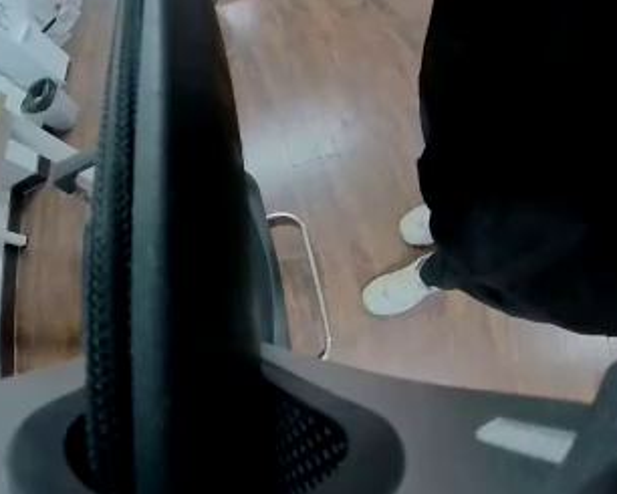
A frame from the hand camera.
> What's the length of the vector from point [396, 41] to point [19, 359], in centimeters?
245.2 centimeters
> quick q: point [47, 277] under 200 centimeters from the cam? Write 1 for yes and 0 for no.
1
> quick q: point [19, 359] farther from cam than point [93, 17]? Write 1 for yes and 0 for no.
0
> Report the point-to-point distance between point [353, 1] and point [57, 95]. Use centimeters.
172.5 centimeters
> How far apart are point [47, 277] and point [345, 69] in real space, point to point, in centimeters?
178.7 centimeters
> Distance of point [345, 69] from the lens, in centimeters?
115.9 centimeters
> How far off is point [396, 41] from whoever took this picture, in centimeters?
115.5 centimeters
